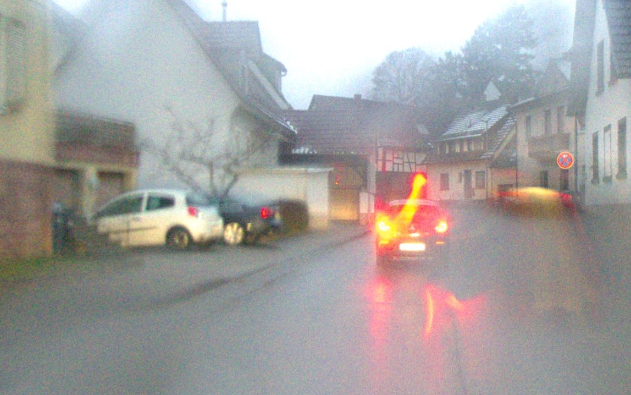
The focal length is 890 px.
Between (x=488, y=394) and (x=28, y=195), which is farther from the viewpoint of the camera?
(x=28, y=195)

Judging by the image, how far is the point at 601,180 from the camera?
28656 mm

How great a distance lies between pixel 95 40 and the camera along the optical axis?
34739 millimetres

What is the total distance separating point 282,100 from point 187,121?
17271mm

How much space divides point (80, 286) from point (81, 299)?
5.75 ft

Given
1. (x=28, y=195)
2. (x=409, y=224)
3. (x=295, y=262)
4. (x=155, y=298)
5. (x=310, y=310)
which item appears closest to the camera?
(x=310, y=310)

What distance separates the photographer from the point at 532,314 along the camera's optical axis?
1178 cm

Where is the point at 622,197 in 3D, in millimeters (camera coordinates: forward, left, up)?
(25511, -9027, -15)

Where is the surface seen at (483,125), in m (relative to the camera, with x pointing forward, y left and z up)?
(72.22, -13.88, 5.65)

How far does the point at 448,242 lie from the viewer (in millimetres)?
18508

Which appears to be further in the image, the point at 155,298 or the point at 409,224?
the point at 409,224

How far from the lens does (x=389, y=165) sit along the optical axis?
79537 mm

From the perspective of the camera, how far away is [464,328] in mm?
10303

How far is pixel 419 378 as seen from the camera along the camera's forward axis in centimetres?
759

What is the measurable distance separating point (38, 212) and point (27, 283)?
447 cm

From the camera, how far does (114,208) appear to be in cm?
2133

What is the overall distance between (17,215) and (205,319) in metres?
6.84

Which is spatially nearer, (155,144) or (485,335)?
(485,335)

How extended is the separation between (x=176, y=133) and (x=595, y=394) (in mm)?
28542

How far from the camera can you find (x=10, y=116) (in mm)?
15919

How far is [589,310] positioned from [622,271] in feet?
23.7

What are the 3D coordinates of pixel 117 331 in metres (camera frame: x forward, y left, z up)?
(9.66, 2.09, -1.36)

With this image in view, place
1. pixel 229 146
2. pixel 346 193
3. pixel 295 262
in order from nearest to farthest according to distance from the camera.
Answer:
pixel 295 262
pixel 229 146
pixel 346 193
